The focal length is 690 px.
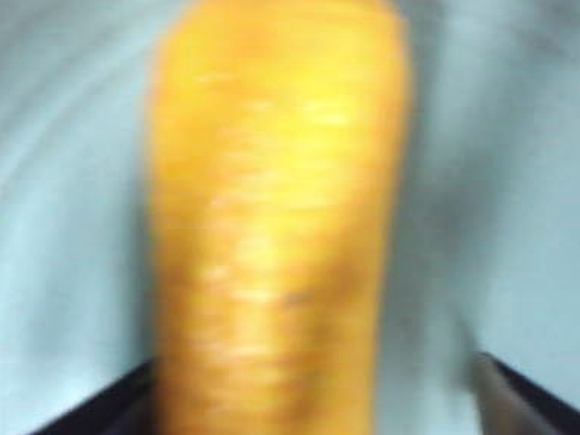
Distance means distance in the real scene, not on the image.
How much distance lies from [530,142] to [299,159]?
5.7cm

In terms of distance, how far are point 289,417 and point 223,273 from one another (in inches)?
0.90

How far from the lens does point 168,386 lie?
0.350ft

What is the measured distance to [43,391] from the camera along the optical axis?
0.135m

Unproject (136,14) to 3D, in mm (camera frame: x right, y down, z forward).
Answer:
(-26, -35, 122)

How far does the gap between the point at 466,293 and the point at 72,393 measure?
0.259 ft

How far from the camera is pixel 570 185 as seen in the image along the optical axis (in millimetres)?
130

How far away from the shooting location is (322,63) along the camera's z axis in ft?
0.309

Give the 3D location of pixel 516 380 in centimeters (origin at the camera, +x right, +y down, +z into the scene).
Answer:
(3.9, 2.8, 11.6)

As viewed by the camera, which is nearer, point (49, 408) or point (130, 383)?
point (130, 383)

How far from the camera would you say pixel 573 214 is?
0.131 meters

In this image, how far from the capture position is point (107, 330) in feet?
0.441

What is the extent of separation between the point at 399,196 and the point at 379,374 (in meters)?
0.036

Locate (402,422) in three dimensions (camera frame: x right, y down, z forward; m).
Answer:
(0.023, 0.041, 0.136)

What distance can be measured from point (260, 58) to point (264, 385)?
0.046 m

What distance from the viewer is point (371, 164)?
0.097m

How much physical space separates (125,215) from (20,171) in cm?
2.0

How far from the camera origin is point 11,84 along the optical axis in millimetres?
122

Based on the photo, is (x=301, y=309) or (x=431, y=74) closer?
(x=301, y=309)

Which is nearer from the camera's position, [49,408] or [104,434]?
[104,434]

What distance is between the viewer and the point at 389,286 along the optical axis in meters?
0.134
